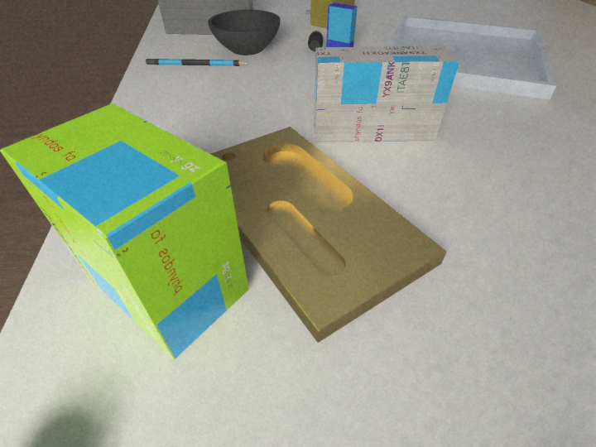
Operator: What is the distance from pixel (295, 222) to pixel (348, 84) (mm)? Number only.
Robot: 132
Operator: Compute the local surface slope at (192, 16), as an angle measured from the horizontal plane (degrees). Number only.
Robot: 90
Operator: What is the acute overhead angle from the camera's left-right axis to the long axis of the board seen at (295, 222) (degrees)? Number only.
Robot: 57
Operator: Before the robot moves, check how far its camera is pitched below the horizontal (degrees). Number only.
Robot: 45
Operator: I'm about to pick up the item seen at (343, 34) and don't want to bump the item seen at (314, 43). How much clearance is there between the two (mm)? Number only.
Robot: 9
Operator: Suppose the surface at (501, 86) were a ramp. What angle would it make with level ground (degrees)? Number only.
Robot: 90
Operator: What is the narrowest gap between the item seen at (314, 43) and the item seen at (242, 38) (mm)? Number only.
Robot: 43
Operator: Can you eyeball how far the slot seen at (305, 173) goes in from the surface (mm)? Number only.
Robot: 8
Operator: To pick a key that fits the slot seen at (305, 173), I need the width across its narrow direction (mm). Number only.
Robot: 36
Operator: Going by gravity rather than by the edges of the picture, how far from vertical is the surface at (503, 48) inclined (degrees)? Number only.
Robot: 90
